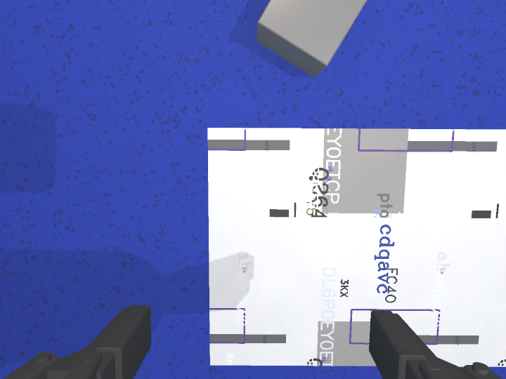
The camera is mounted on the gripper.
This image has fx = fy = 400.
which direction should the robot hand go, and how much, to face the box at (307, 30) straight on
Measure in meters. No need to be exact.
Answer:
0.03 m to the right, 0.15 m up.
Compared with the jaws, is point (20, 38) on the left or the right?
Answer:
Left.
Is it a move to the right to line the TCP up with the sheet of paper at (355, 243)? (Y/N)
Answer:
Y.
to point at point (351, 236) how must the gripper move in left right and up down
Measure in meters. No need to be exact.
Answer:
0.08 m to the right, 0.00 m up.
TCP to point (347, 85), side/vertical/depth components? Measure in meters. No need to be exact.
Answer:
0.07 m to the right, 0.13 m up, 0.16 m forward.
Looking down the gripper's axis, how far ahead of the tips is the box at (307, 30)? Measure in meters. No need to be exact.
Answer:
Around 0.11 m.
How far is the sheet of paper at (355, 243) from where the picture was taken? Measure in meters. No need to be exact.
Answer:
Around 0.34 m.
